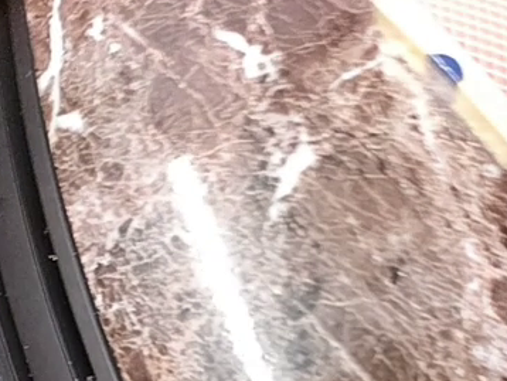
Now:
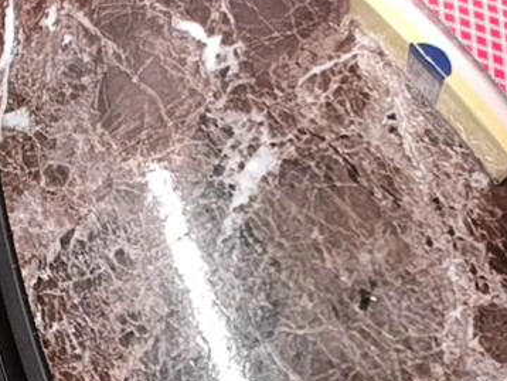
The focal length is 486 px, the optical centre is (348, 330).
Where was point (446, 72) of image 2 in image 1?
[458, 78]
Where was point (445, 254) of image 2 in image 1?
[462, 234]
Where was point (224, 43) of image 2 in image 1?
[262, 52]
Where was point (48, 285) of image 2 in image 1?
[108, 269]
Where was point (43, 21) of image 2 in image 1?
[88, 32]
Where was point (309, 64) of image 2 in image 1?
[339, 70]
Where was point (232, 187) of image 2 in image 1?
[276, 180]
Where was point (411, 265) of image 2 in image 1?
[433, 245]
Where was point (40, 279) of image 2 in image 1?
[99, 265]
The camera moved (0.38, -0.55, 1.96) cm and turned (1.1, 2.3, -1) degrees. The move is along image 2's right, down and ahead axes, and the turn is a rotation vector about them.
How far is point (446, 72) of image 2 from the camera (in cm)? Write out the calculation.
Match in image 1: (458, 78)
Lens distortion: too large to triangulate
Depth ≈ 10.2 cm
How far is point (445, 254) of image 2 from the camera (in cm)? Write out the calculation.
Match in image 1: (462, 234)
Lens distortion: small
Corrected for the turn = (462, 234) rotated by (-1.1, -2.3, 1) degrees = (443, 246)
Disparity in y = 246 - 254 = -8 px, too small to triangulate
Depth ≈ 12.2 cm
